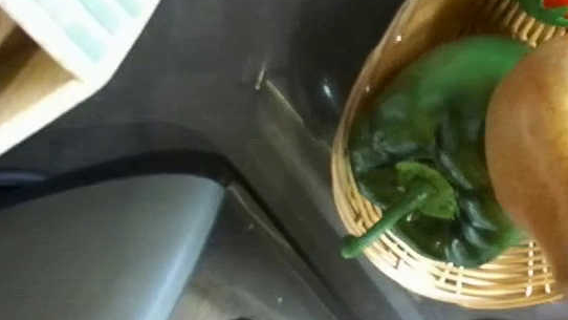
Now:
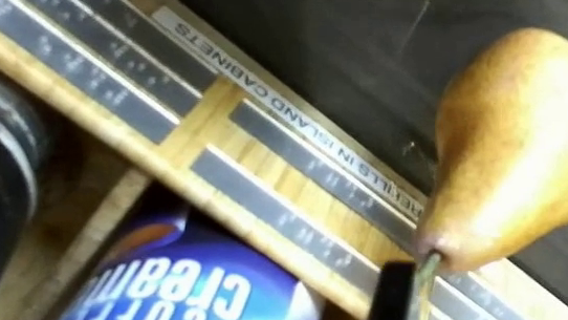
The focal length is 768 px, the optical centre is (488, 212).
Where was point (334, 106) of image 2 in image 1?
out of view
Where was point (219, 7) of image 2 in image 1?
out of view
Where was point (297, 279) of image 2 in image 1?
out of view
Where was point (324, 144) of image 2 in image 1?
out of view
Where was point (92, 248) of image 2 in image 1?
out of view
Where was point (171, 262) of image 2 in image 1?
out of view
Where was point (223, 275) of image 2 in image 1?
out of view
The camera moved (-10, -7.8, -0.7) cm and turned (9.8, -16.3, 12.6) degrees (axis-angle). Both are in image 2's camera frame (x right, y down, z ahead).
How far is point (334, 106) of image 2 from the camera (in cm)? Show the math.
In image 1: out of view, so can't triangulate
Depth by eye ≈ 31.5 cm
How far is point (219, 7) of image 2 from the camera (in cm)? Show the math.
In image 1: out of view, so can't triangulate
Depth by eye ≈ 29.4 cm
